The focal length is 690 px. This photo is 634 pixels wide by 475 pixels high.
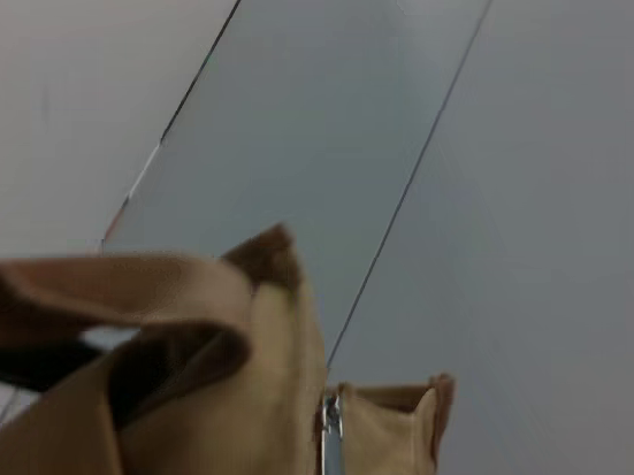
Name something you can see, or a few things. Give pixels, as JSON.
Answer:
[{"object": "handle strap", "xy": [106, 297]}]

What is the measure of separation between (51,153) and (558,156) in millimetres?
607

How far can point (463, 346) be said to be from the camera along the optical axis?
609 mm

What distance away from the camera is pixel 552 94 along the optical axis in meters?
0.679

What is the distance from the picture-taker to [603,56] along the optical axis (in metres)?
0.671

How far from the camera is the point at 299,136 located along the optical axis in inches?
32.51

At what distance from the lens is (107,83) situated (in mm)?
918

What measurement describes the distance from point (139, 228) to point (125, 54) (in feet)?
0.760

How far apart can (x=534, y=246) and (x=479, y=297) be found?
0.066 m

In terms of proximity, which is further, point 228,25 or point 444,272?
point 228,25

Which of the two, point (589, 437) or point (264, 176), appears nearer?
point (589, 437)

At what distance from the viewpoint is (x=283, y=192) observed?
2.616ft

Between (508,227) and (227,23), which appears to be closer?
(508,227)

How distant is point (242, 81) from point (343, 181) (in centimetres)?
25.5

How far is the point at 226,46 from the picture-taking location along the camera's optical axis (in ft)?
3.207

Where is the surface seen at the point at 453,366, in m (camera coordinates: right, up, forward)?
(0.119, -0.112, 0.605)

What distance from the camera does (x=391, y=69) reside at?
80.0cm

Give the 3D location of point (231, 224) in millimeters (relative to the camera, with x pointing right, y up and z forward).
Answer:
(-100, 15, 816)
